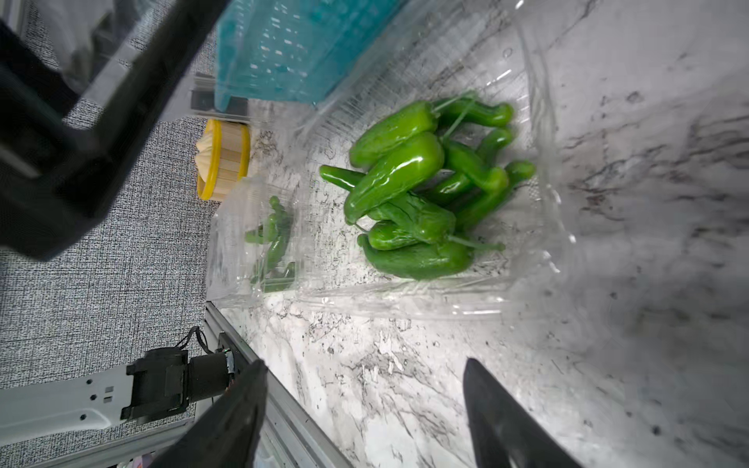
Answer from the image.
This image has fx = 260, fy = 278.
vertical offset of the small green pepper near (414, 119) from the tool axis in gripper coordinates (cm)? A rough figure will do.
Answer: 7 cm up.
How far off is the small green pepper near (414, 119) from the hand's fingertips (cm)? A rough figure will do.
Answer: Around 11 cm.
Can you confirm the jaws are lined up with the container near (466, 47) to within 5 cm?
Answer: No.
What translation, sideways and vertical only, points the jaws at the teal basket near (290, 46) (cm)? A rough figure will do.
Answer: 6 cm to the left, 12 cm up.
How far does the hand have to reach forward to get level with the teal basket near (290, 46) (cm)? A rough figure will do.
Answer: Around 20 cm.
